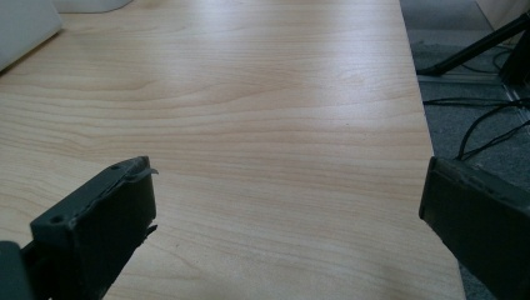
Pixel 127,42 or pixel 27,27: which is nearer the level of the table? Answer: Pixel 127,42
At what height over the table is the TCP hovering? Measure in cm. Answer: 3.0 cm
